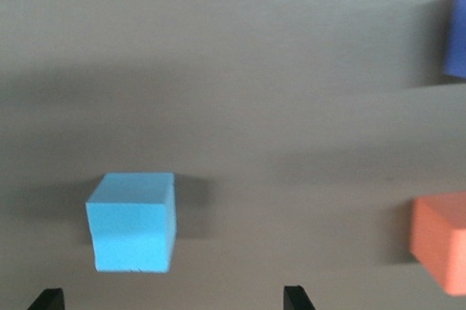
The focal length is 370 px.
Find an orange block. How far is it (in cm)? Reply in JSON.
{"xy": [458, 226], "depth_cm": 28.2}
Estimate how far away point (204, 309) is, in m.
0.373
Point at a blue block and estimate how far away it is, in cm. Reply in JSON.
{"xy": [132, 205], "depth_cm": 26.2}
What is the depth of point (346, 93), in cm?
29.6
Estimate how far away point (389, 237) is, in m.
0.337
